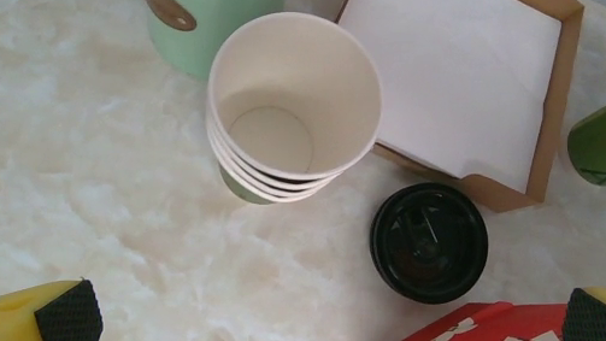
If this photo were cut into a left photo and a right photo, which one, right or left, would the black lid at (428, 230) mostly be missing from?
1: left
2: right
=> 1
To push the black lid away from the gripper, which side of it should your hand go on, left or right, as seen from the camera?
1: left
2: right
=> 1
